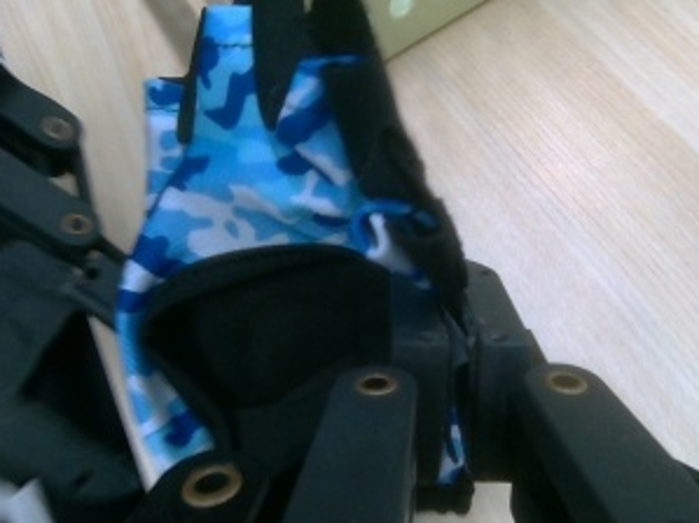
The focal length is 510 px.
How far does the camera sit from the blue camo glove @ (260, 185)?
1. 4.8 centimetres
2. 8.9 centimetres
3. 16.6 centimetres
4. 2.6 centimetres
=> 2. 8.9 centimetres
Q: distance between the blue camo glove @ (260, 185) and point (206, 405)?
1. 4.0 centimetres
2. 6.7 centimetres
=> 1. 4.0 centimetres
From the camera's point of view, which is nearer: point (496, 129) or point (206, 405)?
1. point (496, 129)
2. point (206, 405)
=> 2. point (206, 405)
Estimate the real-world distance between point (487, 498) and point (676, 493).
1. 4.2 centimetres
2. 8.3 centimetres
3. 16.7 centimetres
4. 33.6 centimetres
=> 2. 8.3 centimetres
